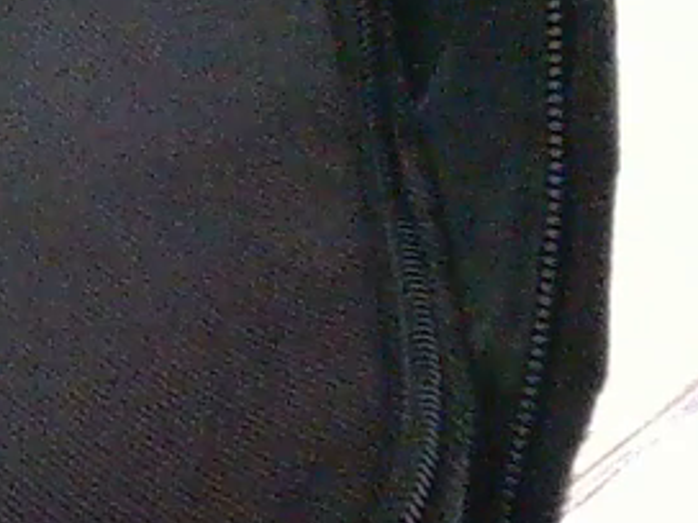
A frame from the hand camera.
| distance camera to the point at (121, 460) | 14.1 centimeters |
| the point at (198, 108)/the point at (496, 378) closer to camera | the point at (496, 378) |
| how much farther the point at (681, 311) is than the point at (44, 29) | 10.9 centimeters |
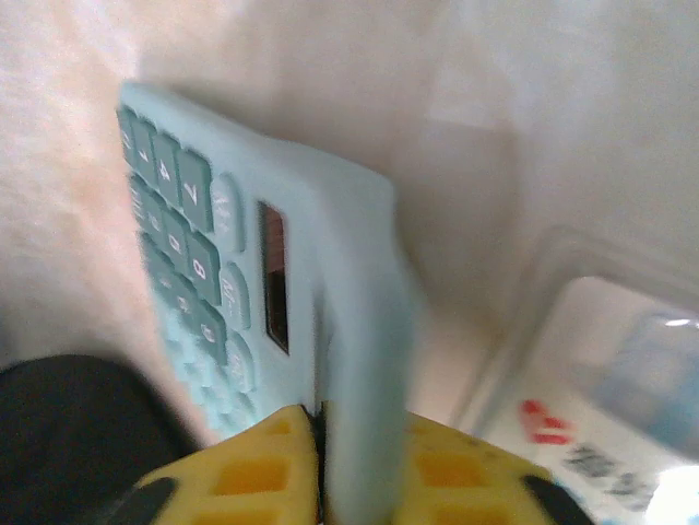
| distance camera to the point at (370, 312) | 6.2 centimeters |
| the point at (264, 322)/the point at (59, 244) closer to camera | the point at (264, 322) |
